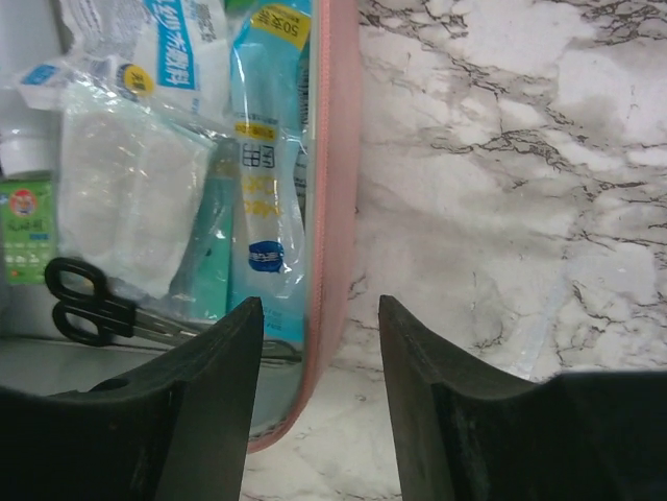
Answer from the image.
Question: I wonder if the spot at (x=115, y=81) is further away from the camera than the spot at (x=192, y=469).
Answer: Yes.

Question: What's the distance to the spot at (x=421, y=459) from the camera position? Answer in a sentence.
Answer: The camera sees the spot at (x=421, y=459) at a depth of 0.074 m.

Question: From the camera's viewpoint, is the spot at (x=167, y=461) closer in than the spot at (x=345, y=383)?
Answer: Yes.

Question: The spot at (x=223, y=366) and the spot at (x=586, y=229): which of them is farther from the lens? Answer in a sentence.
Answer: Of the spot at (x=223, y=366) and the spot at (x=586, y=229), the one with the larger depth is the spot at (x=586, y=229).

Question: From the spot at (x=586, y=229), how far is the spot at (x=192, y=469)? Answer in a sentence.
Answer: As the crow flies, the spot at (x=586, y=229) to the spot at (x=192, y=469) is 0.207 m.

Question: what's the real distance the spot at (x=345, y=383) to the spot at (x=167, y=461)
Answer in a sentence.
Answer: The distance of the spot at (x=345, y=383) from the spot at (x=167, y=461) is about 0.175 m.

